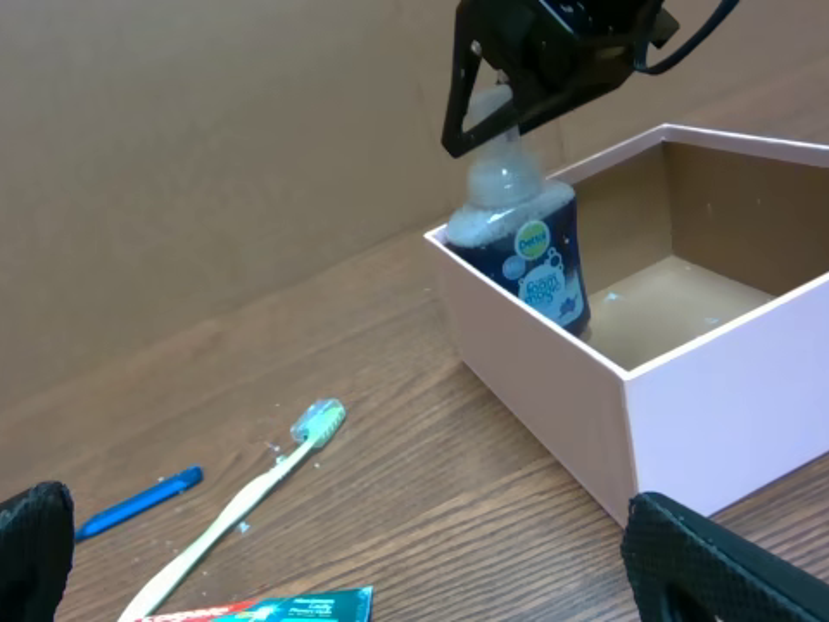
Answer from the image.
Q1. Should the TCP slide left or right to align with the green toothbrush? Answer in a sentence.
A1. From the hand's current position, the green toothbrush is to the left.

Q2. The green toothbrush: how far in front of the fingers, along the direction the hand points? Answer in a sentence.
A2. In the pointing direction, the distance still to close between the jaws and the green toothbrush is 24.0 centimeters.

